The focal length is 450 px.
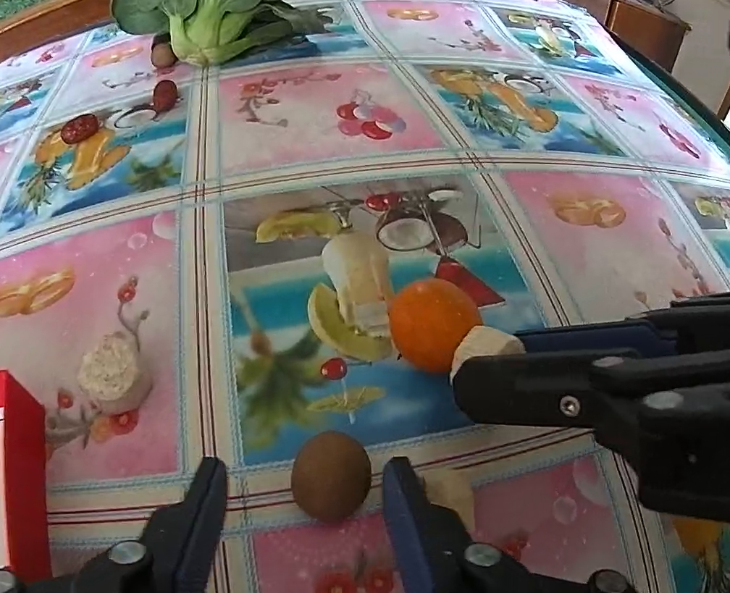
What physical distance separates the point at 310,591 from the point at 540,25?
0.545 m

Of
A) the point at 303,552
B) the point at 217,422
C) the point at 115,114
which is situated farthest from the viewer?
the point at 115,114

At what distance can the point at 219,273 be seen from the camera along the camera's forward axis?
0.178 metres

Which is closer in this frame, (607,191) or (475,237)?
(475,237)

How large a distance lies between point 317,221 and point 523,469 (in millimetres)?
133

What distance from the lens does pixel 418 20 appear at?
378 millimetres

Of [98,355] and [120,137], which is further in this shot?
[120,137]

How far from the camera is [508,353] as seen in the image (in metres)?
0.126

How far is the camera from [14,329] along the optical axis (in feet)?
0.509

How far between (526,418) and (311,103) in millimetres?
232

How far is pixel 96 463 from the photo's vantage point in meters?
0.125

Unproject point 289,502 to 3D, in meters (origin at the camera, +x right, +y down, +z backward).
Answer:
(-0.022, 0.063, -0.125)

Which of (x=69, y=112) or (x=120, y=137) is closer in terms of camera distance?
(x=120, y=137)

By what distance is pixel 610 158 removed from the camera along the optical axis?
0.259 m

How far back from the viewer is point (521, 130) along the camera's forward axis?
0.864ft

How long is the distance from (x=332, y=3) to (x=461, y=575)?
1.557 feet

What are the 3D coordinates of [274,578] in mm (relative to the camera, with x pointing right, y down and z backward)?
(-25, 82, -110)

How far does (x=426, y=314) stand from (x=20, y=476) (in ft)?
0.467

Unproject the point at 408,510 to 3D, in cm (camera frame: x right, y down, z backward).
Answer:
(1.0, 4.6, -8.8)

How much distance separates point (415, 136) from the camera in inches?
9.63

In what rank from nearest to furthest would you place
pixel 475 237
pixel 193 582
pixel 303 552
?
pixel 193 582
pixel 303 552
pixel 475 237

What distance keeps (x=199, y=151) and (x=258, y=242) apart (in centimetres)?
8.6

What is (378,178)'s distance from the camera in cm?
21.7
